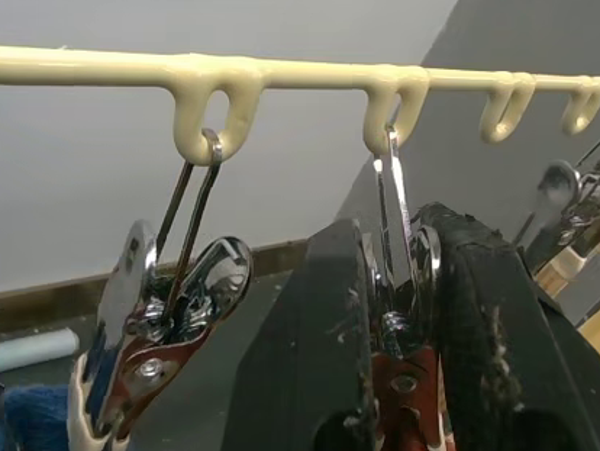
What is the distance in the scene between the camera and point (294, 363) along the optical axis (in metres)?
0.067

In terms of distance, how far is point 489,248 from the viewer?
80 mm

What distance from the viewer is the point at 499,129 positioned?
123 millimetres

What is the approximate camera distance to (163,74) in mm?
87

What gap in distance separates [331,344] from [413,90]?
53 mm

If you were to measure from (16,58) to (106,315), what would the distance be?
0.078 metres

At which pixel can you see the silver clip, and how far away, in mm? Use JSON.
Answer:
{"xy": [389, 277], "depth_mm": 96}

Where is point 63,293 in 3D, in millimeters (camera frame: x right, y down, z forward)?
(-387, 109, 977)

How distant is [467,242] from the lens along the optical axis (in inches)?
3.25

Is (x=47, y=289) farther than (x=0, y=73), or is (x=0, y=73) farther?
(x=47, y=289)

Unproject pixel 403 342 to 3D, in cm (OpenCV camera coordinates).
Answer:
(1.7, 1.9, 9.3)

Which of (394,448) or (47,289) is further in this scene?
(47,289)

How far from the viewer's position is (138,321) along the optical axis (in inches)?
5.00

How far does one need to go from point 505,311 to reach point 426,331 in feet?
0.076

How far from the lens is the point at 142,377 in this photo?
0.458 feet

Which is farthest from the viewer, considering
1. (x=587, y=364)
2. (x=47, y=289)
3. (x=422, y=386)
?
(x=47, y=289)

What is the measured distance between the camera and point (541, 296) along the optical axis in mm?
75
